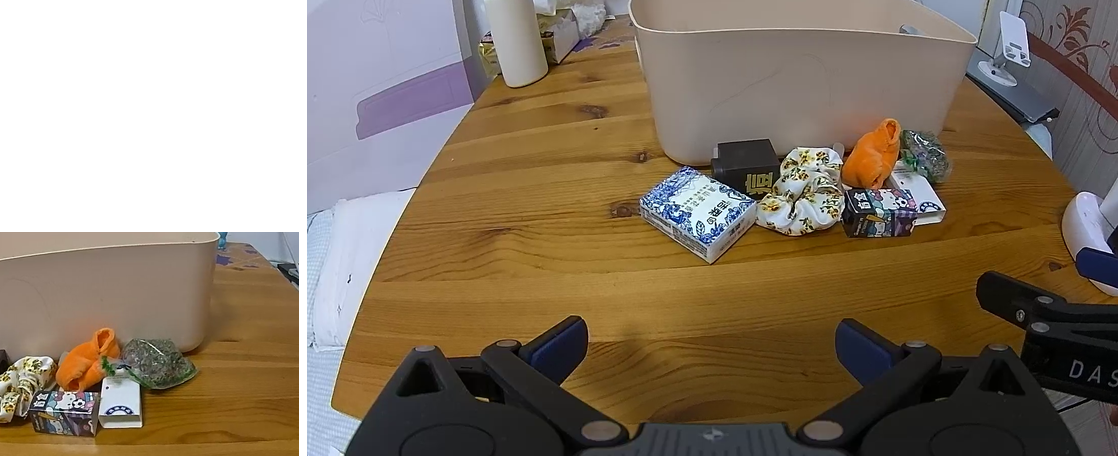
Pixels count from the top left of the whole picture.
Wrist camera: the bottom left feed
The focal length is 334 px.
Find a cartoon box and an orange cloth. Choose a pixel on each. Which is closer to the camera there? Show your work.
Cartoon box: pixel (64, 416), depth ~ 24.0 cm
Orange cloth: pixel (90, 361), depth ~ 27.6 cm
Depths: 24.0 < 27.6
Closer: cartoon box
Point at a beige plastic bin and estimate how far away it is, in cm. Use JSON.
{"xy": [73, 285], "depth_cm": 25.7}
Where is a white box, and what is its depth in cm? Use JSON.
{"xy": [120, 408], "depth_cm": 25.3}
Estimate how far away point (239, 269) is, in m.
0.555
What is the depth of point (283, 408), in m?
0.268
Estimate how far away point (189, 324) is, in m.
0.302
